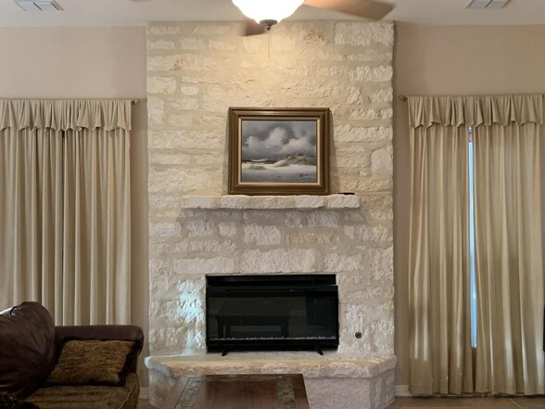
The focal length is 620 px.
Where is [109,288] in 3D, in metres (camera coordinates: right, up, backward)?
(-1.26, -0.65, -4.81)

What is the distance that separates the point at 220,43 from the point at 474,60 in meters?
2.03

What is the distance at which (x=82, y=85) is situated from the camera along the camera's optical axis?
4.97m

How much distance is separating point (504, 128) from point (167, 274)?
2.88 meters

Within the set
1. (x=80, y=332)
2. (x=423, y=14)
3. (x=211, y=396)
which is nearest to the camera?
(x=211, y=396)

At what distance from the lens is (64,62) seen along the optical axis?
4.97m

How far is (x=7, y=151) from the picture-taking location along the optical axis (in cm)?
486

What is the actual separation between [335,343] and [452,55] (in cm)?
247

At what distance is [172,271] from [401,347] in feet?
6.28

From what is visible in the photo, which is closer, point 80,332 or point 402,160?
point 80,332

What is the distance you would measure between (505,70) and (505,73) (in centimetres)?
3

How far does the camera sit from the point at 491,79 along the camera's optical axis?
4.99m

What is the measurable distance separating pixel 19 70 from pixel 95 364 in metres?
2.58

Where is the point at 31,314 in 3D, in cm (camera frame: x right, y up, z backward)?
(-143, -66, -371)

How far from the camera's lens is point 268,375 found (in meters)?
3.64

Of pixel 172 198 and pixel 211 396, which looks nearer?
pixel 211 396

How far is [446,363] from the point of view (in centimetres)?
482

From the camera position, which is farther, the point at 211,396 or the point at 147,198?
the point at 147,198

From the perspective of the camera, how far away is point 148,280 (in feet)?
16.2

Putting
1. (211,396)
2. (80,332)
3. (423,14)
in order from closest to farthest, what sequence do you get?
(211,396) < (80,332) < (423,14)

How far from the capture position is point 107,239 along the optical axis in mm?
4846

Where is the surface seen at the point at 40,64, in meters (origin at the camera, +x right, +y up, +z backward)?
(-1.85, 1.11, -4.96)

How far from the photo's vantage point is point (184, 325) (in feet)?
15.7
